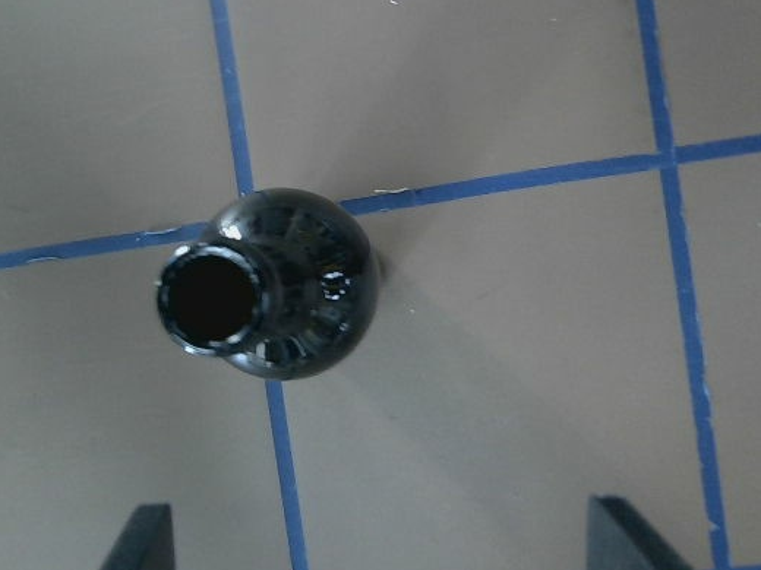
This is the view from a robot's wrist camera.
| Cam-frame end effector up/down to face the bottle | Up |
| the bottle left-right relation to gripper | Left |
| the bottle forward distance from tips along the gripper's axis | 0.5 centimeters |
